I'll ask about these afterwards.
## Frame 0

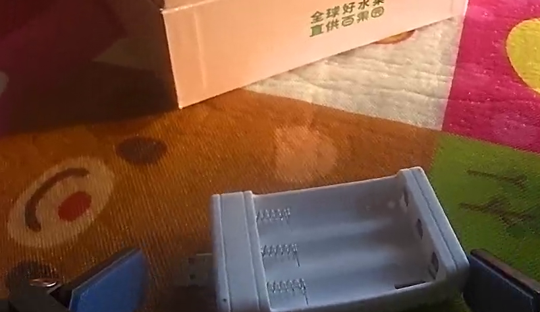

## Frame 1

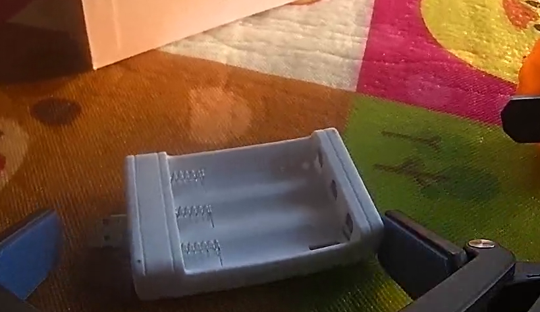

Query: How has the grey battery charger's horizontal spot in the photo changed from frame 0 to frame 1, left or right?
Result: left
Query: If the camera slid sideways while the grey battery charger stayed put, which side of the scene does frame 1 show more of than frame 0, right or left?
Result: right
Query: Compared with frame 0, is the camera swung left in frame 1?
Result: no
